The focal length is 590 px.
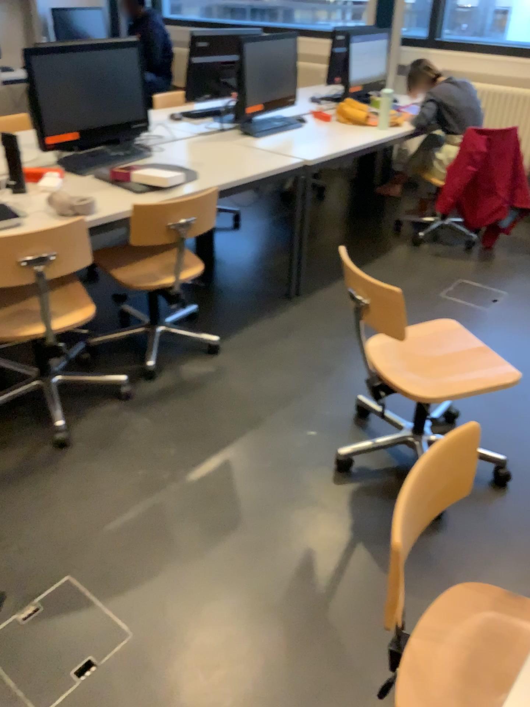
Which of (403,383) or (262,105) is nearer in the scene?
(403,383)

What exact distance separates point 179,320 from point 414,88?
2.16 metres

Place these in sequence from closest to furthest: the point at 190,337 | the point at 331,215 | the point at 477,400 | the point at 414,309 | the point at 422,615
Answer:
the point at 422,615 → the point at 477,400 → the point at 190,337 → the point at 414,309 → the point at 331,215

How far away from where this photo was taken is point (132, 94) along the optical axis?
2.76 meters

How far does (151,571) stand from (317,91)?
11.8 ft

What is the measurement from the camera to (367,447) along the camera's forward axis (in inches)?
80.7

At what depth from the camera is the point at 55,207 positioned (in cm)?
210

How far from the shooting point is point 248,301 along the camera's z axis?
125 inches

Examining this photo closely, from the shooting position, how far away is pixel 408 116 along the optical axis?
3588 millimetres

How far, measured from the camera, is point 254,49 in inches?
128

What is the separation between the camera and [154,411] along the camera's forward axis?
2326 millimetres

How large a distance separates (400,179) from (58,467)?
330cm

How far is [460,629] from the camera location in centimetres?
111

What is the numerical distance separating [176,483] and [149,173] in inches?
52.0

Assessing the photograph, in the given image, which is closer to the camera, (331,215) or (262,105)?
(262,105)

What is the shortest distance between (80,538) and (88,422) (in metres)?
0.57

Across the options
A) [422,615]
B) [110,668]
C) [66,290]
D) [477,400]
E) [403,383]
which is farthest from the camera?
[477,400]

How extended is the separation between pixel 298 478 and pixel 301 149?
1797 millimetres

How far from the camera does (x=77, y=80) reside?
2.49 metres

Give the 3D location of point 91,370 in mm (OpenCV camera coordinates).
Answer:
(-740, 104, 2543)

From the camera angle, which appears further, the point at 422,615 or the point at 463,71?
the point at 463,71

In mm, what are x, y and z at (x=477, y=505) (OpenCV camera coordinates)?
(704, 525, 1958)

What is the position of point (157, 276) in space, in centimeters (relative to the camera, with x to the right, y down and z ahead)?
(-45, -29, 251)
